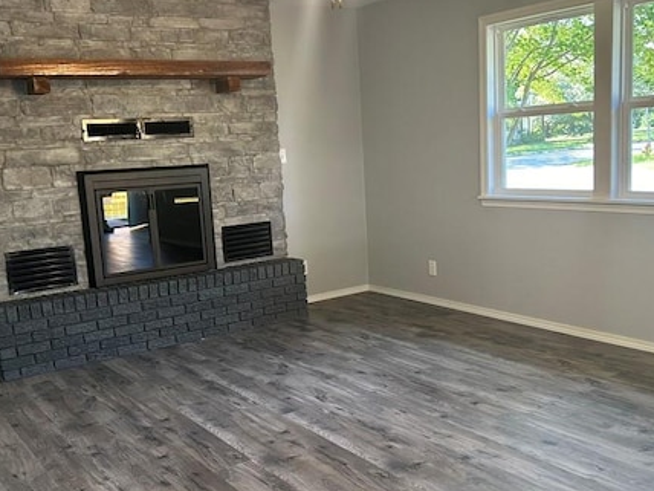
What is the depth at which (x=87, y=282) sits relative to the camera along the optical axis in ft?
15.7

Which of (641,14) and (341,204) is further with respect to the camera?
(341,204)

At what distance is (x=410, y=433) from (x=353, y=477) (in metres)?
0.49

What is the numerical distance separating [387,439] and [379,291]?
121 inches

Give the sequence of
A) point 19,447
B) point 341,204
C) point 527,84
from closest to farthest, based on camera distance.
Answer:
1. point 19,447
2. point 527,84
3. point 341,204

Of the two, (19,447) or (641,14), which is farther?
(641,14)

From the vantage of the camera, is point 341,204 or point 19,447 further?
point 341,204

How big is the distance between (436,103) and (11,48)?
290 centimetres

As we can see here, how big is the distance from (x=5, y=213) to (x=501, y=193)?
10.7 feet

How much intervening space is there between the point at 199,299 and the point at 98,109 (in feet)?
4.68

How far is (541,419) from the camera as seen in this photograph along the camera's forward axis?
3.29 meters

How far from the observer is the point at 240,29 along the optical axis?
5335 mm

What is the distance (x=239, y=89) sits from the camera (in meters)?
5.28

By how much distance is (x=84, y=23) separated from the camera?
185 inches

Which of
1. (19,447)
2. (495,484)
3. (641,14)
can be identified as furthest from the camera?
(641,14)

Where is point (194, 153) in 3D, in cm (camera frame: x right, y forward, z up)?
(-94, 517, 65)

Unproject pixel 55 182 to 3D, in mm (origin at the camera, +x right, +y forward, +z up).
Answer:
(-1732, 4638, 398)

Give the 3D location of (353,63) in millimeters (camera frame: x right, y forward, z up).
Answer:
(221, 6040, 1499)

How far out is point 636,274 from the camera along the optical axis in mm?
4239

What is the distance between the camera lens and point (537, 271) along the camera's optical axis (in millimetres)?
4856

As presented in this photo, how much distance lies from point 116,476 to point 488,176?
10.8 feet

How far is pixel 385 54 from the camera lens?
5.77m

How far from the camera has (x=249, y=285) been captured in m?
5.27
